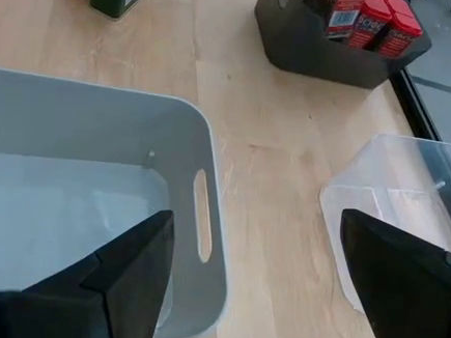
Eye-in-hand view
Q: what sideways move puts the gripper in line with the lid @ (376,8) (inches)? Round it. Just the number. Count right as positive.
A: 6
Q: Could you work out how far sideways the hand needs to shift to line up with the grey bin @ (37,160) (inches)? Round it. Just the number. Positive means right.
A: -6
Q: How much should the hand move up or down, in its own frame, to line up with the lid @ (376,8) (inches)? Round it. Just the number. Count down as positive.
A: -4
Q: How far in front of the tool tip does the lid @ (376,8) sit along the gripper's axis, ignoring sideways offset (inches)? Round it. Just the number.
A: 13
